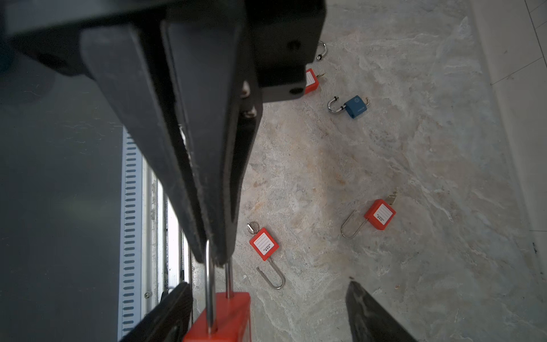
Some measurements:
[request] Up or down in my own frame, to aim at the blue padlock at (x=356, y=106)?
[reply] up
[request] Give me the side offset to the blue padlock at (x=356, y=106), measured from the fingertips. [centimeters] Just the number. Positive means right.
[reply] +21.0
[request] How far would my fingertips travel in a straight line to get to the key at (x=253, y=227) in centimeters? Just the number.
[reply] 29.6
[request] Advance the TCP 20 centimeters along its approach direction: would it remain short of the blue padlock at (x=356, y=106)? Answer yes or no.
[reply] yes
